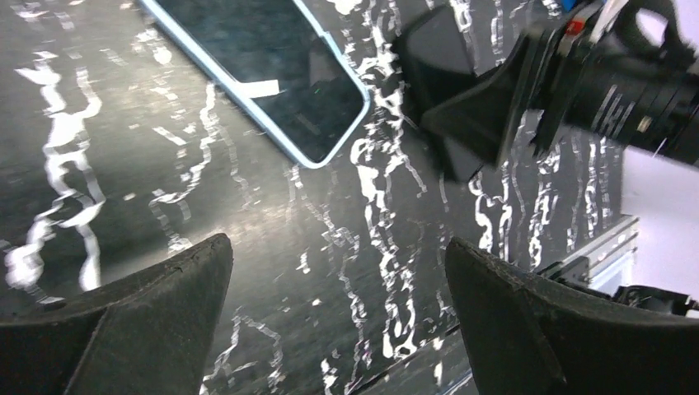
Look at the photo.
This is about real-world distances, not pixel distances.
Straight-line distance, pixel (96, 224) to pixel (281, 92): 5.2in.
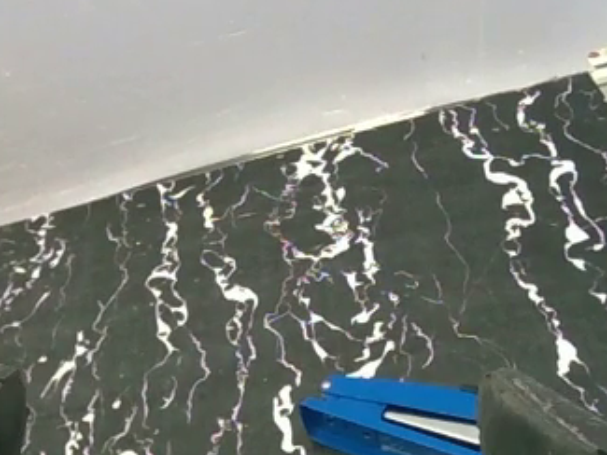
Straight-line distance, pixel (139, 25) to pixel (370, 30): 7.8in.
